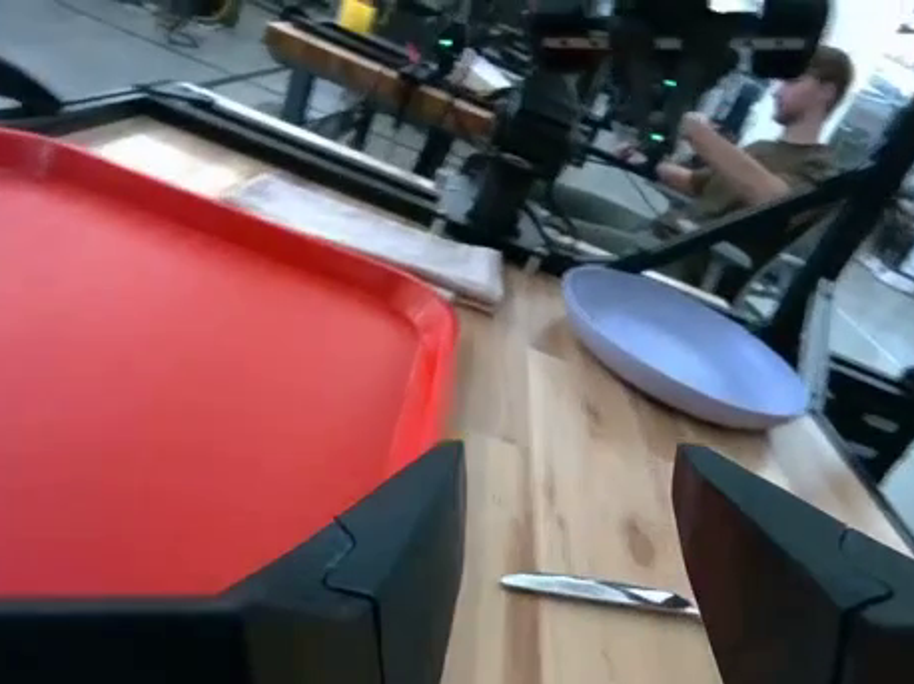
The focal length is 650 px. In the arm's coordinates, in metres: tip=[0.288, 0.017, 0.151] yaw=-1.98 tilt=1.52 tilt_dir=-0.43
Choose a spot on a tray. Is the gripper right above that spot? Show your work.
Tray: pixel (164, 385)
Where the gripper would land: below the image
Gap right in the image ≈ -0.151 m
Gap up in the image ≈ 0.197 m
Image right, in the arm's axes = (cos(yaw), sin(yaw)) = (cos(-1.98), sin(-1.98)) = (-0.398, -0.917)
Image up, in the arm's axes = (-sin(yaw), cos(yaw)) = (0.917, -0.398)
Move = gap right * image right + gap up * image up = -0.151 * (-0.398, -0.917) + 0.197 * (0.917, -0.398) = (0.241, 0.060) m
Goal = tip + move = (0.288, 0.017) + (0.241, 0.060) = (0.529, 0.077) m
Length of the move = sqrt(0.241^2 + 0.060^2) = 0.248 m
Lined up (within 0.02 m)? 0.248 >= 0.02, so no
